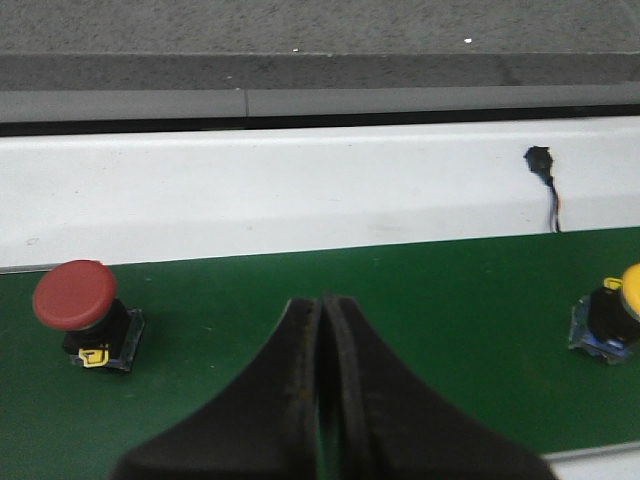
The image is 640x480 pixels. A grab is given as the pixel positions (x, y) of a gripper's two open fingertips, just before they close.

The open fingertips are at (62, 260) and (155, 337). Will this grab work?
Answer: Yes

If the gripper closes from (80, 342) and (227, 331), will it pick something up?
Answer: No

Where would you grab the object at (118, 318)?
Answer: [[19, 312], [162, 317]]

